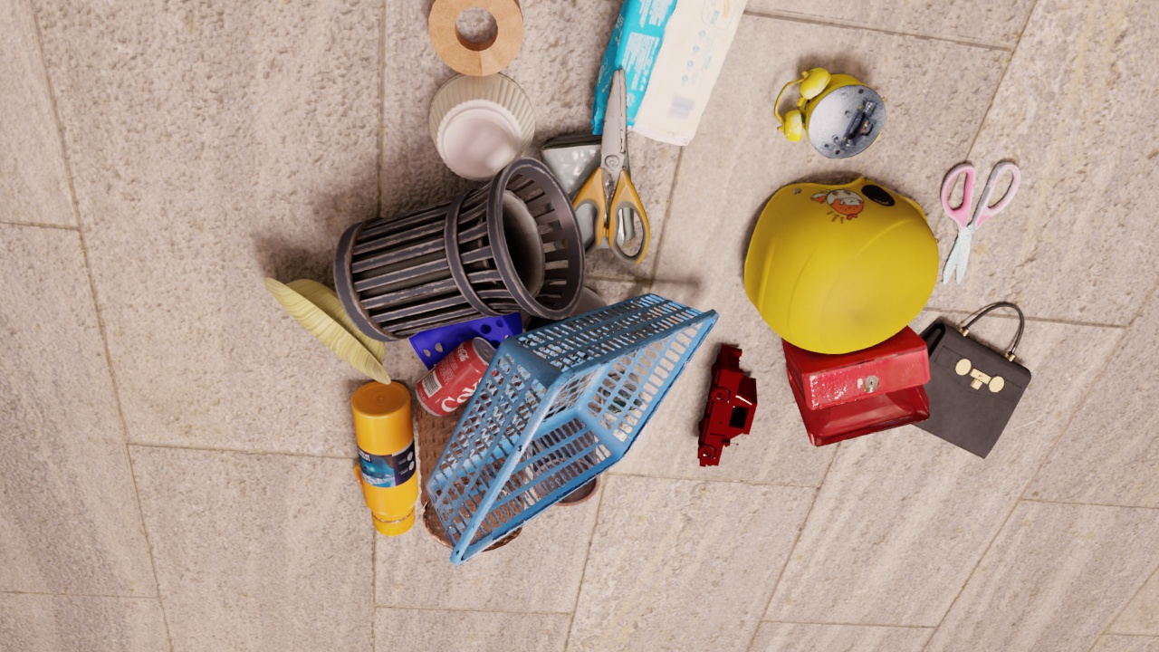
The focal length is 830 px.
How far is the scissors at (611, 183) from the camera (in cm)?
88.0
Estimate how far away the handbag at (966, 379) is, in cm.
112.2
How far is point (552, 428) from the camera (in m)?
0.88
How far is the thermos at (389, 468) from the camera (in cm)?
113.9
